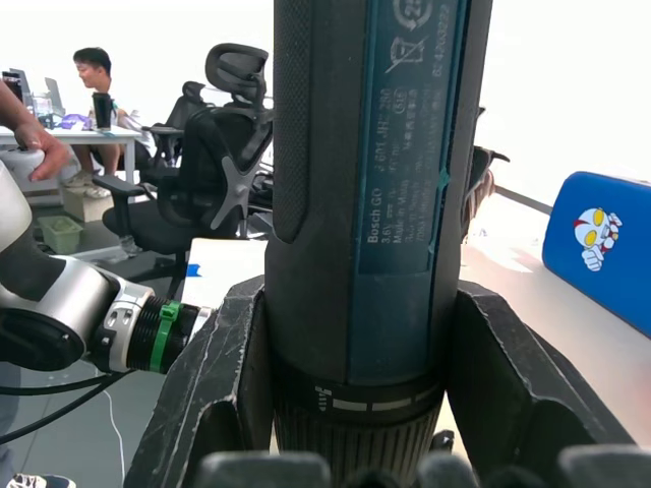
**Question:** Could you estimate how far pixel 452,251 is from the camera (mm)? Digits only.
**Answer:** 68

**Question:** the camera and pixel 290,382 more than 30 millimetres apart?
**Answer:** yep

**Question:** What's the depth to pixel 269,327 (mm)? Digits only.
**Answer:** 77

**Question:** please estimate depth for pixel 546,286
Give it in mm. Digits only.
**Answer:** 667

